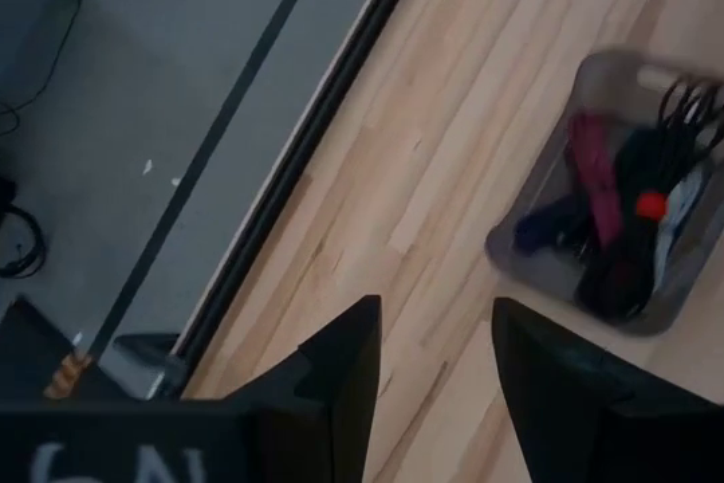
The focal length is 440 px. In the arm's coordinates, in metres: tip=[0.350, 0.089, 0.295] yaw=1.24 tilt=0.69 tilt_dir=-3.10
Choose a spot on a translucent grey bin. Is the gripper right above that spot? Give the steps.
Translucent grey bin: at (622, 82)
Going straight down, the gripper lands at: (515, 359)
Gap right in the image ≈ 0.106 m
Gap up in the image ≈ 0.216 m
Image right, in the arm's axes = (cos(yaw), sin(yaw)) = (cos(1.24), sin(1.24)) = (0.325, 0.946)
Image up, in the arm's axes = (-sin(yaw), cos(yaw)) = (-0.946, 0.325)
Move = gap right × image right + gap up × image up = 0.106 × (0.325, 0.946) + 0.216 × (-0.946, 0.325) = (-0.170, 0.170) m
Target = tip + move = (0.350, 0.089) + (-0.170, 0.170) = (0.180, 0.259) m
Length of the move = √((-0.170)² + 0.170²) = 0.240 m
Lined up (within 0.02 m)? 0.240 ≥ 0.02, so no
